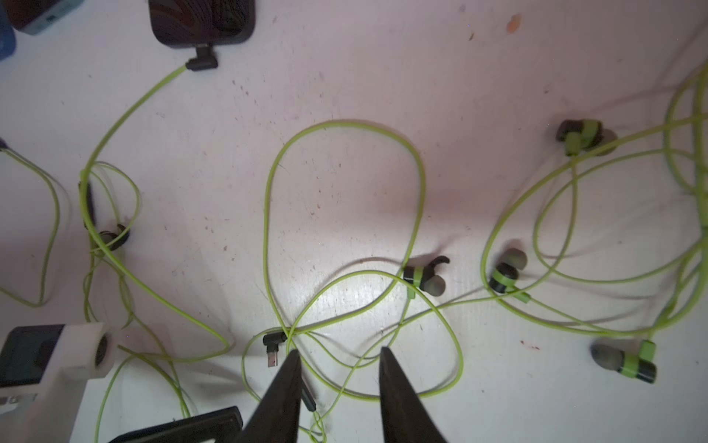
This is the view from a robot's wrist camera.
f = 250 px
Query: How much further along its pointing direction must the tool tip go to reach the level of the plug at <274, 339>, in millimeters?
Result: roughly 67mm
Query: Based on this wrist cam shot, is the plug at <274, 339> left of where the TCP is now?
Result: yes
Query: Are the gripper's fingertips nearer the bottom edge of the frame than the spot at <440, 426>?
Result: no
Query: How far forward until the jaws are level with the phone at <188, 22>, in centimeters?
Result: roughly 13.1cm
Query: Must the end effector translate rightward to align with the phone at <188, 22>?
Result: no
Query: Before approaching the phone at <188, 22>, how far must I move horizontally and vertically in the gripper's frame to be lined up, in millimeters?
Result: 100mm left, then 123mm up
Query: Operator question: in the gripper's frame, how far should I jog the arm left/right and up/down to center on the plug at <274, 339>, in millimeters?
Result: 52mm left, then 70mm down
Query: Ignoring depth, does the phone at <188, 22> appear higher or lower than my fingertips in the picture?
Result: higher
